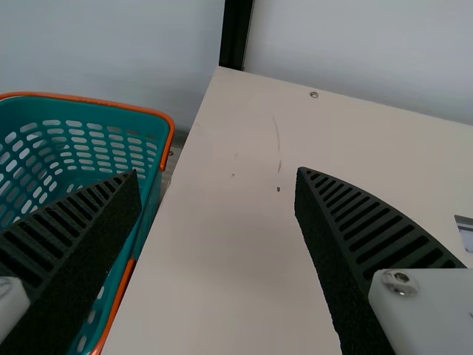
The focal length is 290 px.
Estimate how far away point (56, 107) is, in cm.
46.5
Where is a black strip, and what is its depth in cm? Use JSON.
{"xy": [237, 12], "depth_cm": 42.4}
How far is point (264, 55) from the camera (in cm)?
51.0
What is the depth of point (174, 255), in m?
0.29
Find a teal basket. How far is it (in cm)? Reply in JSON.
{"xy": [64, 143], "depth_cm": 51.6}
